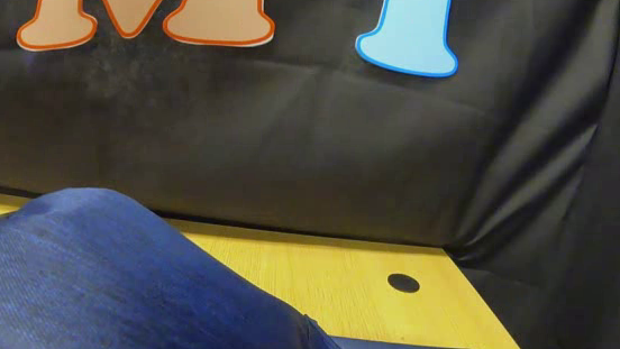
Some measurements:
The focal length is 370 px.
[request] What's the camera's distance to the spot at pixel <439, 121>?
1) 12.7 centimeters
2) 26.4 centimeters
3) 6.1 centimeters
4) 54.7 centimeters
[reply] 4
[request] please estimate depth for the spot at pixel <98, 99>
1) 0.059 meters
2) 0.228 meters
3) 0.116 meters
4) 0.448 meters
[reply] 4
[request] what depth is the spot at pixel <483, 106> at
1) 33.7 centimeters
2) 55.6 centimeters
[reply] 2
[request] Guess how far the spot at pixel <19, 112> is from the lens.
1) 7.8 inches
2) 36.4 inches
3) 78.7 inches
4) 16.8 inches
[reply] 4
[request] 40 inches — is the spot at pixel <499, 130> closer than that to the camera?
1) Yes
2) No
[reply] 1
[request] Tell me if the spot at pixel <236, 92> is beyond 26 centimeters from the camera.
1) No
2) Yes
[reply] 2
